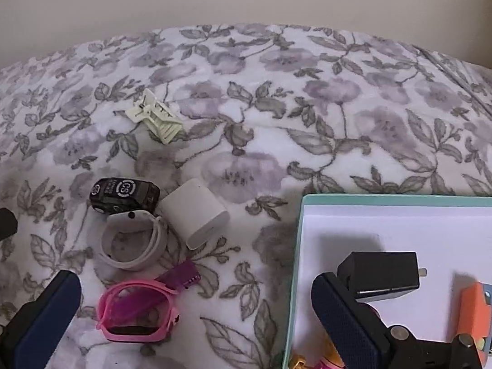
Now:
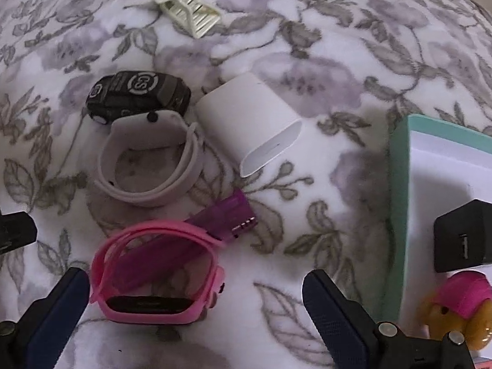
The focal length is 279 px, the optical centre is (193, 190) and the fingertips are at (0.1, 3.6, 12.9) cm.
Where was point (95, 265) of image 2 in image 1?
[99, 306]
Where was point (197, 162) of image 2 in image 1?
[161, 241]
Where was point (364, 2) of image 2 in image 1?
[300, 89]
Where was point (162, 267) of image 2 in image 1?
[142, 308]
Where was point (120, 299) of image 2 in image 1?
[116, 328]
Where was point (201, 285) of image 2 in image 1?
[164, 318]
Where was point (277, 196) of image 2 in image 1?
[215, 261]
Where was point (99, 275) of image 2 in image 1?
[102, 313]
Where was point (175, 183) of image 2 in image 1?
[148, 255]
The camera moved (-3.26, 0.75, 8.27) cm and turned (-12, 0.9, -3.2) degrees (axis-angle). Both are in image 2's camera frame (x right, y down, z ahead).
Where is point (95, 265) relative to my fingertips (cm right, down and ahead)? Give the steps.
In image 1: (99, 306)
Lens distortion: too large to triangulate
Depth by eye ≈ 12.2 cm
Right of the camera ≈ -4.6 cm
Down from the camera ≈ 3.5 cm
Offset = (right, down, depth) - fingertips = (-4.6, 3.5, 12.2) - (0.1, 3.6, 12.9) = (-4.7, -0.1, -0.7) cm
Would closing now pinch that exact spot? maybe
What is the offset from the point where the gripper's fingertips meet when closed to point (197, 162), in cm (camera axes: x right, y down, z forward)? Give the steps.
In image 1: (161, 241)
Lens distortion: small
Without the rotation = (161, 241) rotated by (12, -0.9, 3.2) degrees = (156, 180)
Parallax in x = 156 - 197 = -41 px
Pixels from centre = 156 - 193 = -37 px
Depth = (focal length * move right - pixels from centre * move ahead) / parallax = (279 * (-3.26) - (-37) * 8.27) / (-41) = (-909.54 - (-305.99)) / (-41) = -603.55 / (-41) = 14.7 cm
Right of the camera = (x - centre x) * depth / focal length = (197 - 193) * 14.7 / 279 = 0.2 cm
Down from the camera = (y - centre y) * depth / focal length = (162 - 190) * 14.7 / 279 = -1.5 cm
Offset = (right, down, depth) - fingertips = (0.2, -1.5, 14.7) - (0.1, 3.6, 12.9) = (0.1, -5.1, 1.8) cm
Would closing now pinch that exact spot? no
